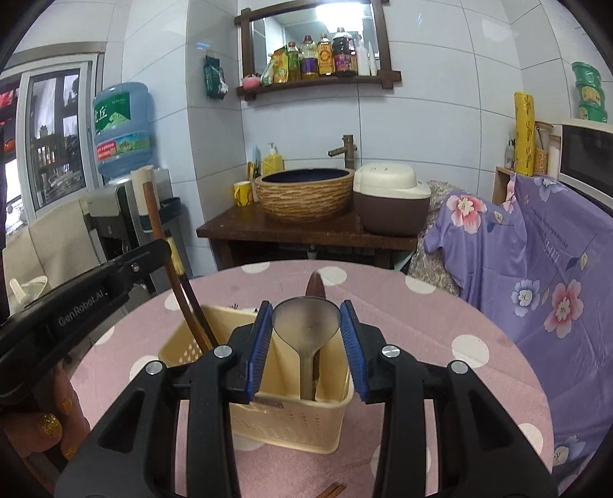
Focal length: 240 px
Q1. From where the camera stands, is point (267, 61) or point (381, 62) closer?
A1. Point (381, 62)

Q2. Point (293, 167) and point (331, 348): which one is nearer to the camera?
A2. Point (331, 348)

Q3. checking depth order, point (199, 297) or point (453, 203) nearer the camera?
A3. Point (199, 297)

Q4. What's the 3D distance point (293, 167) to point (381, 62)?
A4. 26.5in

